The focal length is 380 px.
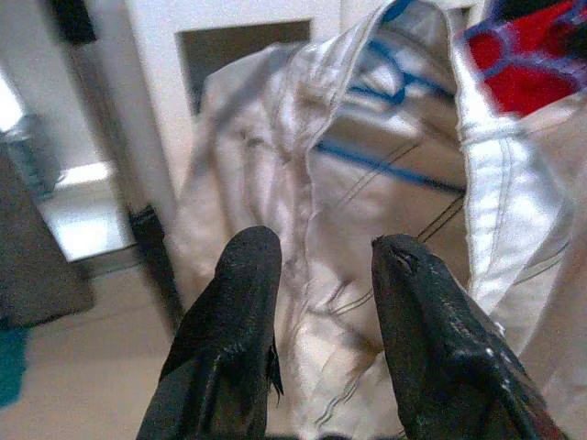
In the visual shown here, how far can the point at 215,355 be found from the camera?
0.058 metres

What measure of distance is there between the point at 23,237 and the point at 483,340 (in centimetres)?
105.5

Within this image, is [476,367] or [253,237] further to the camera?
[253,237]

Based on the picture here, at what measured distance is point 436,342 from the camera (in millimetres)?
62

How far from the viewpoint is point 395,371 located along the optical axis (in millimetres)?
79

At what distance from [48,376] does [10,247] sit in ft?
1.061

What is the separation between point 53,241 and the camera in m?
0.895

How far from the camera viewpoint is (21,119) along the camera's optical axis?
88.4cm

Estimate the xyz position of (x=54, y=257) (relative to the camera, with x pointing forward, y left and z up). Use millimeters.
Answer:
(907, 590, -90)

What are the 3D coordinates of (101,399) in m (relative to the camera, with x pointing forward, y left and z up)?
(0.864, 0.453, -0.416)

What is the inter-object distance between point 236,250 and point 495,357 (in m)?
0.054

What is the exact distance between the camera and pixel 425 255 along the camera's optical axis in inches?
3.10

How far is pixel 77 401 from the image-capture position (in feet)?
2.831

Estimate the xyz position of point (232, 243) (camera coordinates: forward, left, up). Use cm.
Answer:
(9.1, 1.5, -0.6)

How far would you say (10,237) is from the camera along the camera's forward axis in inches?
34.09

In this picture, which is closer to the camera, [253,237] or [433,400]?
[433,400]

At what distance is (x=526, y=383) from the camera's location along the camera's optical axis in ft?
0.189

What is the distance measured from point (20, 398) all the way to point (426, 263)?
3.660 feet

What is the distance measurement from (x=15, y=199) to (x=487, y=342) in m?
1.033

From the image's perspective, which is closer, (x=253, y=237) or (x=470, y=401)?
(x=470, y=401)
